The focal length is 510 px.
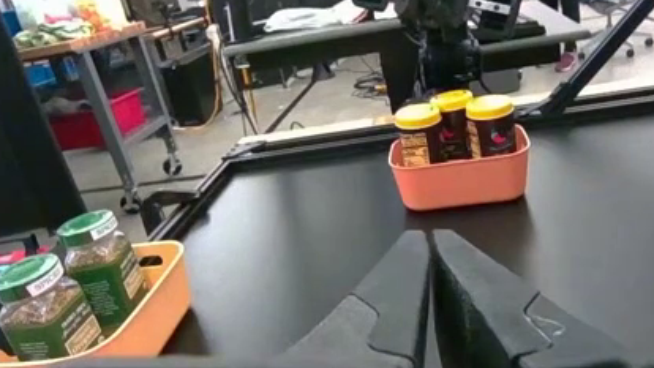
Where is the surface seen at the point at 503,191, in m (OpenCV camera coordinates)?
(0.190, 0.009, 0.537)

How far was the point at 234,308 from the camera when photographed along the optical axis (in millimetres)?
489

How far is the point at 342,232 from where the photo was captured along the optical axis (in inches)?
22.52

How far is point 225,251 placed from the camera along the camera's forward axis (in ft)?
1.951

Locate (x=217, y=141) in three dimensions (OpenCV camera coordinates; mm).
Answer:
(-832, -332, 4040)

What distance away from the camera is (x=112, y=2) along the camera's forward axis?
10.382 ft

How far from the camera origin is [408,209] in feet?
1.905

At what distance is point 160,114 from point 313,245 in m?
3.302

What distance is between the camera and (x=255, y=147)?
2.871 ft

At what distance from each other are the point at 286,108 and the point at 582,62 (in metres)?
3.209

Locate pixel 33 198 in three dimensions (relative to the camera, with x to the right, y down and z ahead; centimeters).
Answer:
(-154.6, 7.1, 289.2)

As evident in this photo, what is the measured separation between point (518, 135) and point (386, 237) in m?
0.190

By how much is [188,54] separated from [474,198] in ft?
13.812

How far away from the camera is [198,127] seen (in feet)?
14.848

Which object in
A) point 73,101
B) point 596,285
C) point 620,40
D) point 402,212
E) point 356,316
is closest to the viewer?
point 356,316

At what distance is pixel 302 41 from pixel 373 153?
465 mm

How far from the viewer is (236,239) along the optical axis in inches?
24.30

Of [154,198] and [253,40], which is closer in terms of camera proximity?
[154,198]

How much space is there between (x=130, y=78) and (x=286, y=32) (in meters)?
2.853

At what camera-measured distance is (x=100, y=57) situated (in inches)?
138.21

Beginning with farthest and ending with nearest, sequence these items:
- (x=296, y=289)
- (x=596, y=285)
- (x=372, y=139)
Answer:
(x=372, y=139), (x=296, y=289), (x=596, y=285)

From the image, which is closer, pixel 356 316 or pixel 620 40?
pixel 356 316

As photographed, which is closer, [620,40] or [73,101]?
[620,40]
